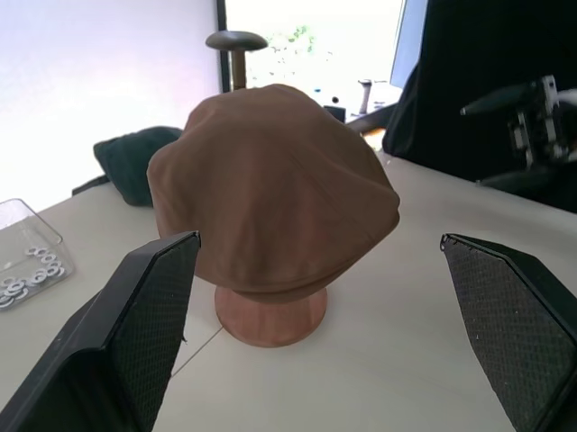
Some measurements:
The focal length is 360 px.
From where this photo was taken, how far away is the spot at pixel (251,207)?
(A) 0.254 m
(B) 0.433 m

A

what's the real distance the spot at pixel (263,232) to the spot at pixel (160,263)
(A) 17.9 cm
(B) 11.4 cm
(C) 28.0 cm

A

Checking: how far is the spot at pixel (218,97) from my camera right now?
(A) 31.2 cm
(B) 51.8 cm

A

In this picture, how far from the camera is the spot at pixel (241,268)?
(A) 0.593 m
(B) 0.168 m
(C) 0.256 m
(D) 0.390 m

C

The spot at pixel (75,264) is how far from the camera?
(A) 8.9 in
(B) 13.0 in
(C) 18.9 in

C

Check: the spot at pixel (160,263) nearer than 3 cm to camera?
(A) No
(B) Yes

A

